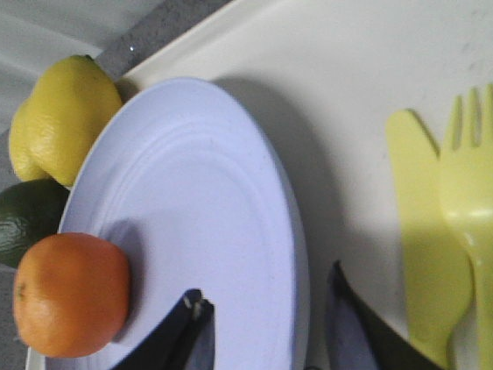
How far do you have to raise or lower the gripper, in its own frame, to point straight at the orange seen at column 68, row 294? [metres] 0.057 down
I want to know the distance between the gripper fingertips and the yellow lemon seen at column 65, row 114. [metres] 0.230
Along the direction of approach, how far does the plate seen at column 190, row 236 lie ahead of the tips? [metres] 0.124
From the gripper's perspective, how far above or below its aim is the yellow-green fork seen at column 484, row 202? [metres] 0.024 up
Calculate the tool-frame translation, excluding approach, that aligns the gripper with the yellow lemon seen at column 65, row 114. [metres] 0.131 left; 0.024 up
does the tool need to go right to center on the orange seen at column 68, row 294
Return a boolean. False
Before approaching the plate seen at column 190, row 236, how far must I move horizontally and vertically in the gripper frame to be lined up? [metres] 0.042 left; 0.034 down
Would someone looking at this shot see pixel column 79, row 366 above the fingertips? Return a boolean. False
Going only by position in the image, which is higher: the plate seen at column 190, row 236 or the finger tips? The plate seen at column 190, row 236
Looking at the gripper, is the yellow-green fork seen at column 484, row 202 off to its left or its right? right
